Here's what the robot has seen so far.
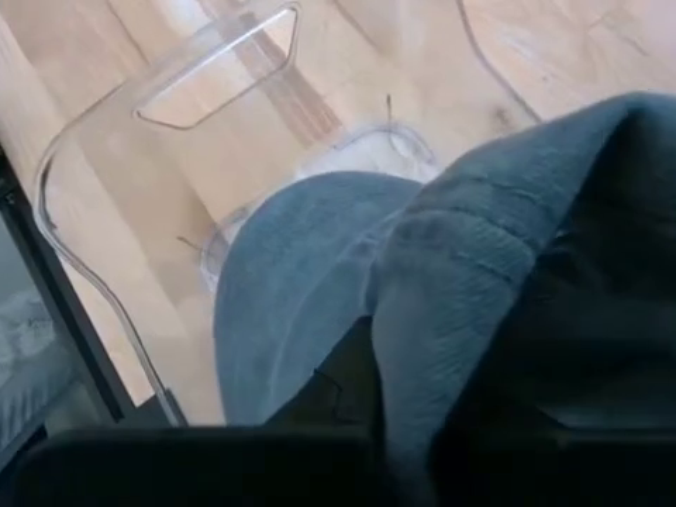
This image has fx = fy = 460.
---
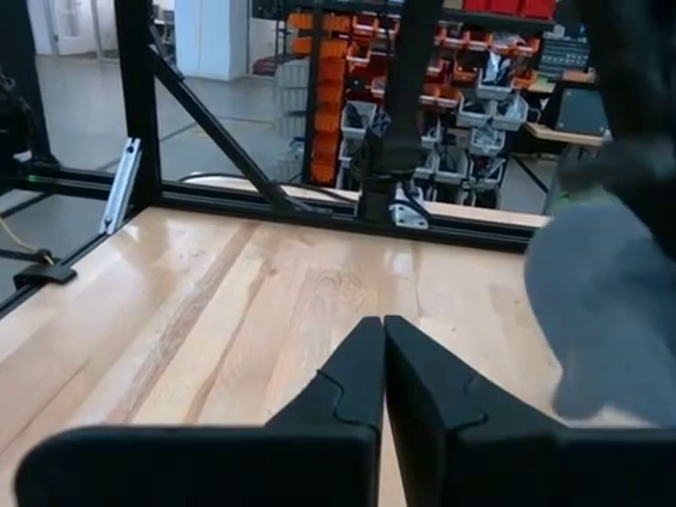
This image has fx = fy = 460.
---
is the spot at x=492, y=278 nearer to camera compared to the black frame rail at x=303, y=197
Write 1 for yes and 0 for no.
1

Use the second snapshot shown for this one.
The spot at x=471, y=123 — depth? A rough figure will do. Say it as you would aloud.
two thousand one hundred seventy-three millimetres

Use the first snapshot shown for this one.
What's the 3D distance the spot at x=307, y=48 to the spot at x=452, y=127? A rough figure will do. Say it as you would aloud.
one hundred four millimetres

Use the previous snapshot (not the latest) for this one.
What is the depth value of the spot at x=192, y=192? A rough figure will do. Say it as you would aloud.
two hundred seventy-one millimetres

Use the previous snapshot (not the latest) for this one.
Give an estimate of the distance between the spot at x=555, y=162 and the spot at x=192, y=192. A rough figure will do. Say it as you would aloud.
two hundred thirty-eight millimetres

